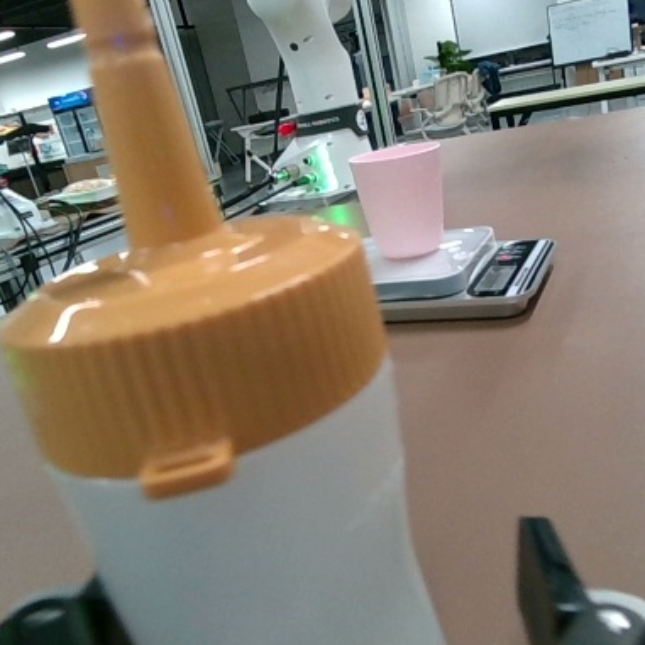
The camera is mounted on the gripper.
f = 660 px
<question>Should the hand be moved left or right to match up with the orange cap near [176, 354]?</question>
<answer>left</answer>
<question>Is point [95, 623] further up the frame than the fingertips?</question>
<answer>no</answer>
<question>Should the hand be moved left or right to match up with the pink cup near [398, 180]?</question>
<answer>right</answer>
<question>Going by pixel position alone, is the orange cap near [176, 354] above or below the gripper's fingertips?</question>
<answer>above</answer>
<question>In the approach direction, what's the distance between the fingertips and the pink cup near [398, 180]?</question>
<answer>0.358 meters</answer>
